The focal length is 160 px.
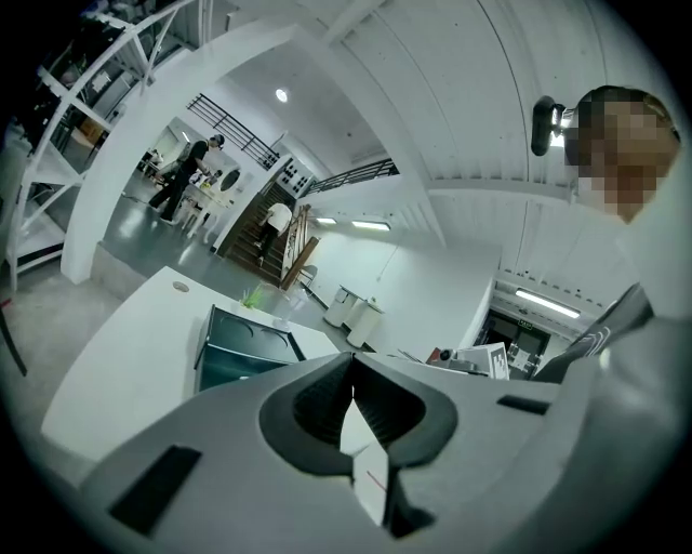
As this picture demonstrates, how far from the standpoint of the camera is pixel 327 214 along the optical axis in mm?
4703

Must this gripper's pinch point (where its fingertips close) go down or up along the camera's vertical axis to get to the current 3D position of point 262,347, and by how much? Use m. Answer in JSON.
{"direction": "down", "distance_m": 0.113}

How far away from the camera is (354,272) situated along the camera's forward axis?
379.8 cm

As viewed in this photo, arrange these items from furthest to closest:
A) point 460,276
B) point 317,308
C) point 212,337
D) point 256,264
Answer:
point 317,308 → point 256,264 → point 460,276 → point 212,337

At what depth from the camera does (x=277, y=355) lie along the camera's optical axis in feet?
1.118

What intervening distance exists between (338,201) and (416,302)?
2.870 meters

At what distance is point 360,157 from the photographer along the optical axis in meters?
4.852

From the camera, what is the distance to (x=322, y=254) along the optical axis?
489.1cm

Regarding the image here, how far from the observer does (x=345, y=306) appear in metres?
3.094

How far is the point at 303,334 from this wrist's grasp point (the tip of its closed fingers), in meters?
0.676

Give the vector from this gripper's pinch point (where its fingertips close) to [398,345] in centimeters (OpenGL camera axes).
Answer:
(80.5, -109.0, -233.1)

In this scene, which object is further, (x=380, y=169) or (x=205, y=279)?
(x=380, y=169)

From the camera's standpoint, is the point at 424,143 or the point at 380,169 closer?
the point at 424,143

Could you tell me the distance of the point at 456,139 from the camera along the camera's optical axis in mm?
1157

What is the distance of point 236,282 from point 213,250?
0.834 m

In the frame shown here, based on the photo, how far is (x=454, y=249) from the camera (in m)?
2.511

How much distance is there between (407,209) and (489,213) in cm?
139.3

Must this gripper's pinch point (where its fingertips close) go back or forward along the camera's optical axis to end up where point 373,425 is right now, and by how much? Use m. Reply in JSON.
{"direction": "back", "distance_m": 0.033}

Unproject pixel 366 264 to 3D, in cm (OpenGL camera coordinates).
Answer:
(41.3, 22.9, -367.5)

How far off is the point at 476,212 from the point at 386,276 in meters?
1.914

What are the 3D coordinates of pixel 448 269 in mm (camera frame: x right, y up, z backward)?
(1659, 77, -2455)

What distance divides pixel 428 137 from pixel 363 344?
3144 millimetres

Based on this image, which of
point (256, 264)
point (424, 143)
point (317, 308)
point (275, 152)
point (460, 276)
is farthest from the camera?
point (275, 152)

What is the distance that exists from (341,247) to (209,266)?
3.221m

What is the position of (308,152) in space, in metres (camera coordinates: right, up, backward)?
(-1.441, 4.533, -5.121)

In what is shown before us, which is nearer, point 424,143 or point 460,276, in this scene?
point 424,143

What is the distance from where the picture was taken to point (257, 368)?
0.297m
